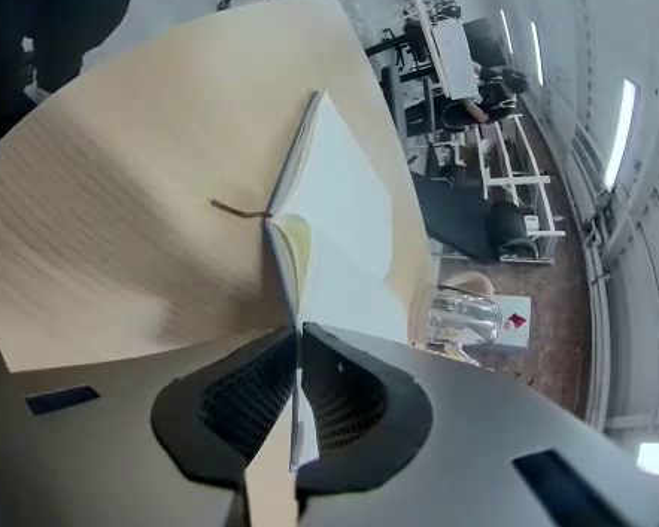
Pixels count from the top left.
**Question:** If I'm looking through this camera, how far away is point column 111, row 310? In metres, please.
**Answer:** 0.084 metres or so.

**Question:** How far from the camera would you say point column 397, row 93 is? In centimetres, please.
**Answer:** About 42.1 centimetres from the camera.

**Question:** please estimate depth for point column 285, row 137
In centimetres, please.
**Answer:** About 16.0 centimetres.

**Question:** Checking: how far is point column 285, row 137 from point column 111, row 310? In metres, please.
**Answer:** roughly 0.168 metres

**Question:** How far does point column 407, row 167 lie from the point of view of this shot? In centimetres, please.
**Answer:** 43.2 centimetres from the camera.

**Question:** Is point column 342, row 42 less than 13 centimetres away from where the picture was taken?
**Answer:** No

